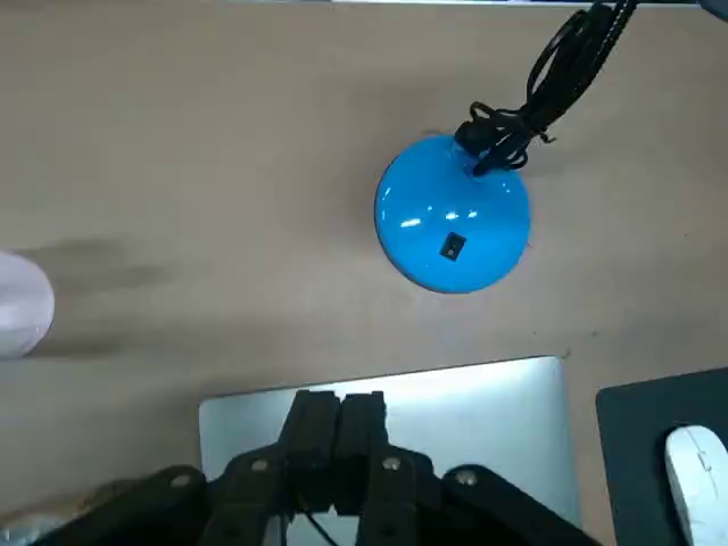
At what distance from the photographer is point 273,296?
0.357 meters

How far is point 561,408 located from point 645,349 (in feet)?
0.349

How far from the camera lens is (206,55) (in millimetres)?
365

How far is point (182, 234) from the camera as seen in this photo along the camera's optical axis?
0.349 metres

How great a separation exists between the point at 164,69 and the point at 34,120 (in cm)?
10.5

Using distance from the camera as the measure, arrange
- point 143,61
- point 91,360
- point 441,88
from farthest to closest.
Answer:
point 441,88, point 143,61, point 91,360

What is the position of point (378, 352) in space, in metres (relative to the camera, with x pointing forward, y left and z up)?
(0.368, -0.009, -0.062)

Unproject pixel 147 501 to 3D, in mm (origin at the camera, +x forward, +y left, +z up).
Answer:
(89, 45, -46)

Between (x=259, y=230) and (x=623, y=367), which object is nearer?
(x=259, y=230)

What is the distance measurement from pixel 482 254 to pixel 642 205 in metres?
0.182

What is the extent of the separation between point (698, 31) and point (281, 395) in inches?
21.65

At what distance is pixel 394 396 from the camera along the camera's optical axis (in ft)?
1.184

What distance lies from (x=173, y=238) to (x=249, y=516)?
307 millimetres

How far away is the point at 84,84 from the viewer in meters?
0.347

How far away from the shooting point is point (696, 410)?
0.414 meters

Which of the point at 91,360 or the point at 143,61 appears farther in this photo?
the point at 143,61

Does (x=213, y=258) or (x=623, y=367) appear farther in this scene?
(x=623, y=367)

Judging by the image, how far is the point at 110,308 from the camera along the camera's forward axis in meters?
0.336

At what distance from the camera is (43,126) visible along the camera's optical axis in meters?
0.339

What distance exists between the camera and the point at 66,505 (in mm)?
315

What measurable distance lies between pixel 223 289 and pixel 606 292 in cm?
34.4

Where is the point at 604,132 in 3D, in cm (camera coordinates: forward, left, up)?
(42.5, -23.1, 14.1)

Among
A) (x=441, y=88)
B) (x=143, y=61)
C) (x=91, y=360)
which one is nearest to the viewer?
(x=91, y=360)
